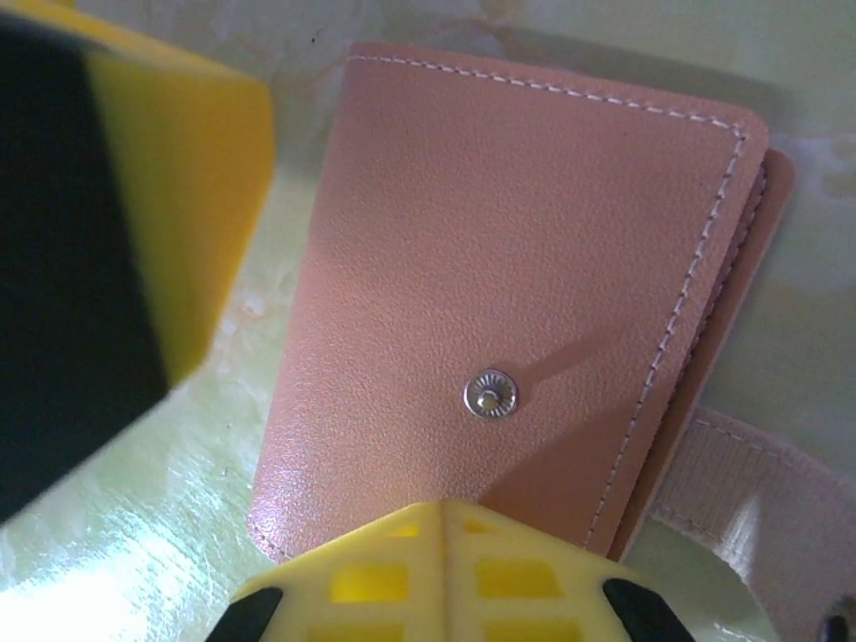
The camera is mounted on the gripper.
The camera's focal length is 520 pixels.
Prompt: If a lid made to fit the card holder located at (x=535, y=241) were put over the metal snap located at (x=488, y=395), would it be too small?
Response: no

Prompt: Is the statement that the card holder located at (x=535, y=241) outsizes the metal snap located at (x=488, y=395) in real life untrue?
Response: no

